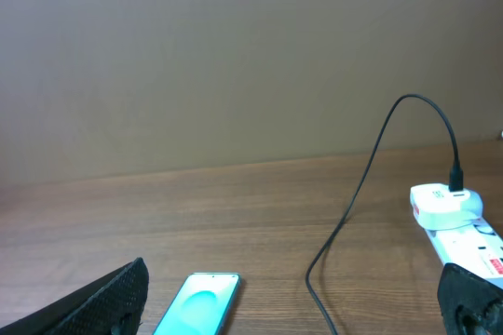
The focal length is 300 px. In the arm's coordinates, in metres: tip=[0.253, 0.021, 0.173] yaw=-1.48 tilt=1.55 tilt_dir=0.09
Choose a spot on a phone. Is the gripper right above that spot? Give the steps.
Phone: pixel (197, 311)
Where the gripper would land: below the image
Offset right in the image ≈ -0.126 m
Offset up in the image ≈ 0.144 m
Image right, in the arm's axes = (cos(yaw), sin(yaw)) = (cos(-1.48), sin(-1.48)) = (0.091, -0.996)
Image up, in the arm's axes = (-sin(yaw), cos(yaw)) = (0.996, 0.091)
Move = offset right * image right + offset up * image up = -0.126 * (0.091, -0.996) + 0.144 * (0.996, 0.091) = (0.132, 0.139) m
New position = tip + move = (0.253, 0.021) + (0.132, 0.139) = (0.385, 0.160) m
Length of the move = sqrt(0.132^2 + 0.139^2) = 0.192 m
Lined up (within 0.02 m)? 0.192 >= 0.02, so no
